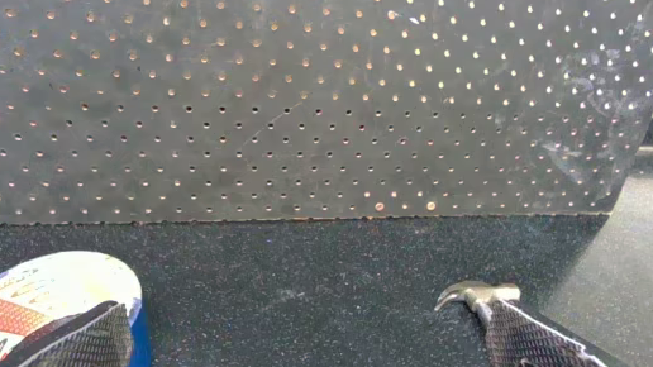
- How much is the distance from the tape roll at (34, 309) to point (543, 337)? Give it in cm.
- 28.1 centimetres
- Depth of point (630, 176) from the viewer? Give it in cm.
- 52.6 centimetres
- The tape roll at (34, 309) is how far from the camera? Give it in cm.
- 24.7 centimetres
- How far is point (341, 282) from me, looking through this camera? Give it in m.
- 0.319 metres
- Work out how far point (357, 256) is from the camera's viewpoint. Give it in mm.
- 347 millimetres
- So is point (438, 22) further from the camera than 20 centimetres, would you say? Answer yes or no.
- yes
